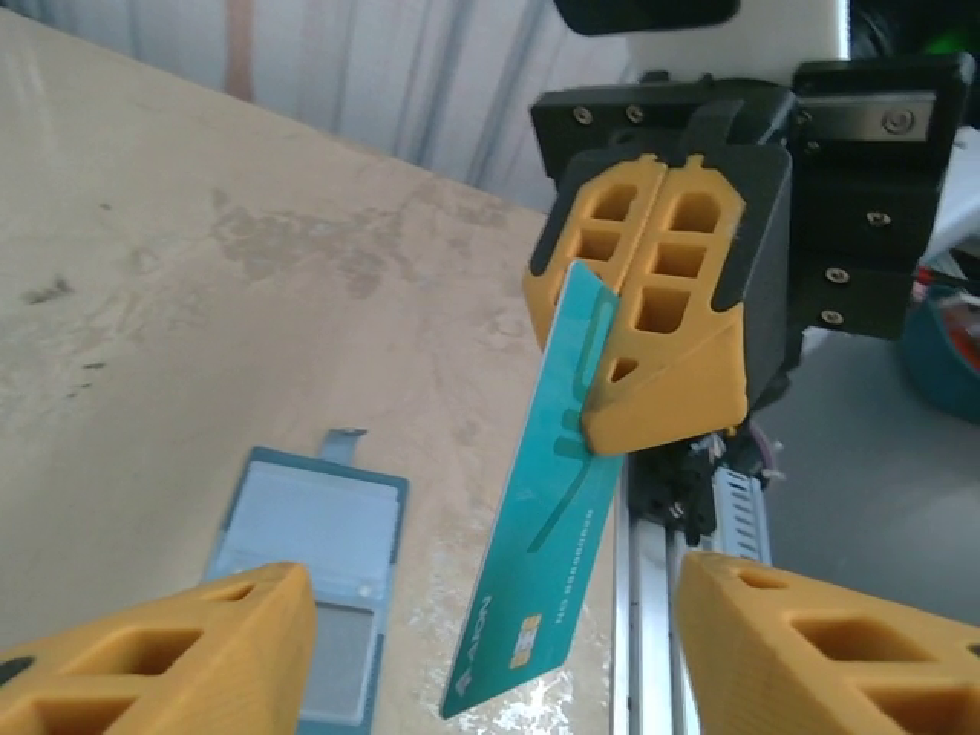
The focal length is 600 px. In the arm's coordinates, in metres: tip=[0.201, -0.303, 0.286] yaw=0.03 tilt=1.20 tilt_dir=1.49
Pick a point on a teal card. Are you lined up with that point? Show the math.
Teal card: pixel (529, 590)
Going straight down, the gripper lands at: (460, 618)
Gap right in the picture ≈ 0.016 m
Gap up in the picture ≈ 0.011 m
Picture right, in the arm's axes = (cos(yaw), sin(yaw)) = (cos(0.03), sin(0.03)) = (1.000, 0.030)
Picture up, in the arm's axes = (-sin(yaw), cos(yaw)) = (-0.030, 1.000)
Move = gap right × picture right + gap up × picture up = 0.016 × (1.000, 0.030) + 0.011 × (-0.030, 1.000) = (0.016, 0.011) m
Goal = tip + move = (0.201, -0.303) + (0.016, 0.011) = (0.217, -0.292) m
Length of the move = √(0.016² + 0.011²) = 0.019 m
Lined up (within 0.02 m)? 0.019 < 0.02, so yes
